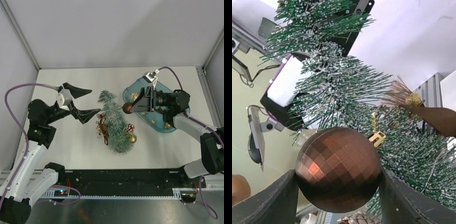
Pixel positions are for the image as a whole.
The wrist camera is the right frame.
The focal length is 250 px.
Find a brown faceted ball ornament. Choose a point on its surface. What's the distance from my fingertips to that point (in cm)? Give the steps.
Where the fingertips would meet: pixel (338, 173), depth: about 14.9 cm
Brown faceted ball ornament: pixel (339, 168), depth: about 12.7 cm
Ahead = object depth - fingertip depth = 12.7 - 14.9 = -2.2 cm
Right of the fingertips: about 0.1 cm
Down from the fingertips: about -0.5 cm
Straight-line distance = sqrt(ahead^2 + right^2 + down^2) = sqrt((-2.2)^2 + 0.1^2 + (-0.5)^2) = 2.3 cm
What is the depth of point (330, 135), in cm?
13.5
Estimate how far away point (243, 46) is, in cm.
82.1
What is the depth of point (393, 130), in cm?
20.1
